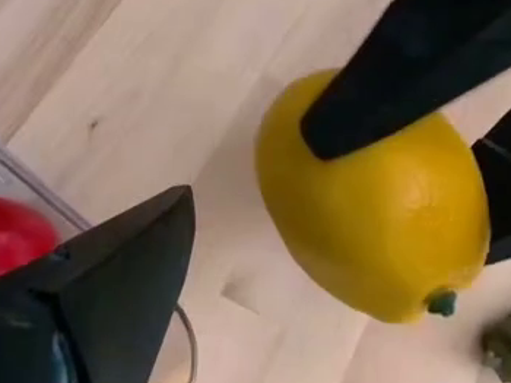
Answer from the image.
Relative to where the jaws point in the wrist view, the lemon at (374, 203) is 7 mm up.
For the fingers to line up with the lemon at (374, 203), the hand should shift 3 mm right.
